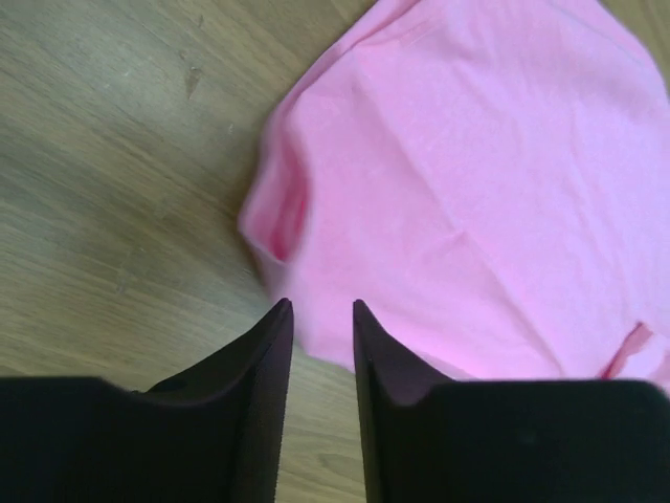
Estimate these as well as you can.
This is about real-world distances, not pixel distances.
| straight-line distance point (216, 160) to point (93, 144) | 5.2 cm |
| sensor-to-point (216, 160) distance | 19.8 cm |
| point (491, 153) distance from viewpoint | 26.9 cm |
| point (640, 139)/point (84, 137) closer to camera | point (84, 137) |
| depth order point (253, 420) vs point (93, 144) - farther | point (93, 144) |
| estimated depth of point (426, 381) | 7.6 cm |
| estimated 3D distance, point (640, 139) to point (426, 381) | 37.2 cm |
